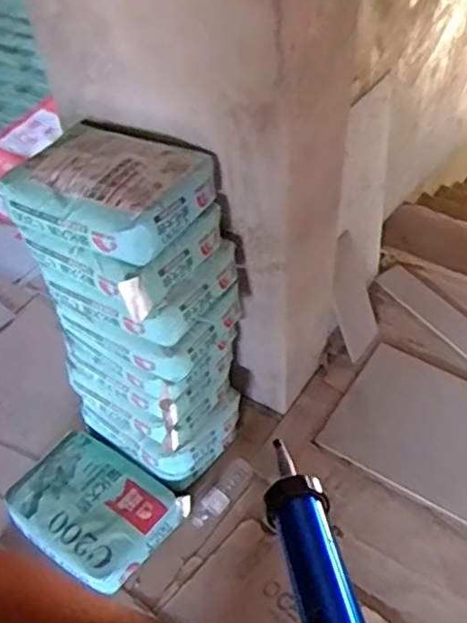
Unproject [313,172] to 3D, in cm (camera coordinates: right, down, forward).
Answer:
(16.9, -29.1, 138.5)

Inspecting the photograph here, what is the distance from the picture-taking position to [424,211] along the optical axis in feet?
8.48

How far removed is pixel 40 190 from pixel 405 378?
1242 millimetres

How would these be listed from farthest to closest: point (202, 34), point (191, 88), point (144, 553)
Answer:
point (144, 553) > point (191, 88) > point (202, 34)

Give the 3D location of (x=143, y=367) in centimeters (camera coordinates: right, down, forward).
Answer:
(-20.9, 12.9, 150.2)

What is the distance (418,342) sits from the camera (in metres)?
2.19

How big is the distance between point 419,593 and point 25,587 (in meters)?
1.36

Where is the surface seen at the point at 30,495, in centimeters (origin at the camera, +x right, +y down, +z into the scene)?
(-55.2, 49.9, 174.3)

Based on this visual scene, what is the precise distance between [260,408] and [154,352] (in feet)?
2.20

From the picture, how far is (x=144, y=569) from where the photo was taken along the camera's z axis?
1646 mm

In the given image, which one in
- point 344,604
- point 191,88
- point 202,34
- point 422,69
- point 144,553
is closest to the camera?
point 344,604

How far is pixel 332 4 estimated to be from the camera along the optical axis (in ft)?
3.87

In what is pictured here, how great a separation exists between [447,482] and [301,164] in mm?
1022

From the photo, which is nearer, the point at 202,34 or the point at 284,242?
the point at 202,34

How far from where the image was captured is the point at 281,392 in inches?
72.77

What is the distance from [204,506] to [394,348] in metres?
0.79

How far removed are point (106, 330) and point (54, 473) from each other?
21.01 inches

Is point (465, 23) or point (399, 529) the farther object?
point (465, 23)

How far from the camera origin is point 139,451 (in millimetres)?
1755

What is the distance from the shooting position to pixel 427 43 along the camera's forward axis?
2.25 m

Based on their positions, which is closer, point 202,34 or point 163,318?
point 202,34

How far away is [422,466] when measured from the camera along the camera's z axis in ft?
6.07

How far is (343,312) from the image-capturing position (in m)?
2.13
